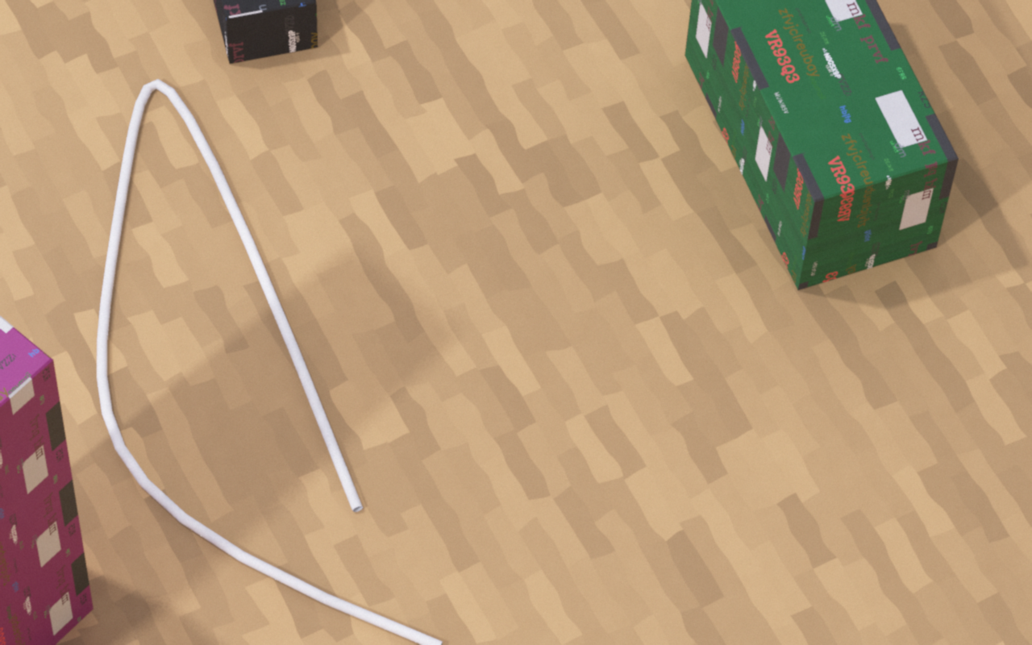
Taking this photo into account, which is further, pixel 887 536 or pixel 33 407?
pixel 887 536

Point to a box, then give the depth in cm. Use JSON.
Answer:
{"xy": [825, 130], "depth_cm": 156.4}

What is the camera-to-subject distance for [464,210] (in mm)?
1626

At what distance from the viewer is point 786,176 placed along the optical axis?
5.165 ft

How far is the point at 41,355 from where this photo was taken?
1.33 metres

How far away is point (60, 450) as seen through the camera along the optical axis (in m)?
1.39

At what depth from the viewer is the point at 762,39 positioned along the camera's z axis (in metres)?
1.59

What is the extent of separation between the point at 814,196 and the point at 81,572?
0.35 metres

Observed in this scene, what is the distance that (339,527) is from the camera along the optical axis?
1.54m

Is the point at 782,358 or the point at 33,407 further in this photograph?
the point at 782,358

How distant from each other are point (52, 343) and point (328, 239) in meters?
0.13

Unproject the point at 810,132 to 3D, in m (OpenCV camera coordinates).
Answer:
(0.129, -0.083, 1.563)

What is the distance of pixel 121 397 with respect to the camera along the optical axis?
157.1cm

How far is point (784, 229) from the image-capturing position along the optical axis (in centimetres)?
160.1

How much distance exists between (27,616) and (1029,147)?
518mm

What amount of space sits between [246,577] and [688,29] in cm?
33.9

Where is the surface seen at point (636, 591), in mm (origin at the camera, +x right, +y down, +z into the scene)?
(52, 115, 1529)
